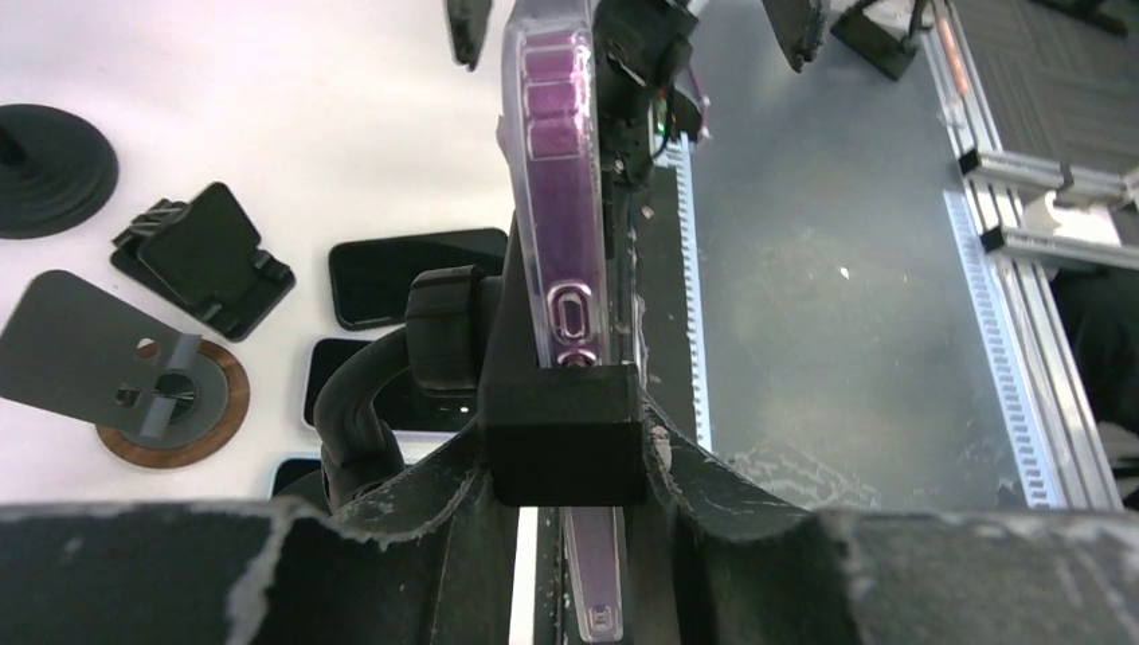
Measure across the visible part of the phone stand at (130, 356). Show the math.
True size ≈ 6.6 cm
Endpoints: (96, 425), (150, 317)
Size in pixels = √((150 − 96)² + (425 − 317)²) = 121 px
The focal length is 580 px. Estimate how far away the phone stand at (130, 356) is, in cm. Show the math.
Distance from the camera = focal length × true size ÷ size in pixels = 580 × 6.6 ÷ 121 = 31.6 cm
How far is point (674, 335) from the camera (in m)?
0.528
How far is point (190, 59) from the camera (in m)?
0.509
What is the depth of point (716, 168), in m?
0.618
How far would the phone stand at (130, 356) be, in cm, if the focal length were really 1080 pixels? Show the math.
Distance from the camera = focal length × true size ÷ size in pixels = 1080 × 6.6 ÷ 121 = 58.9 cm
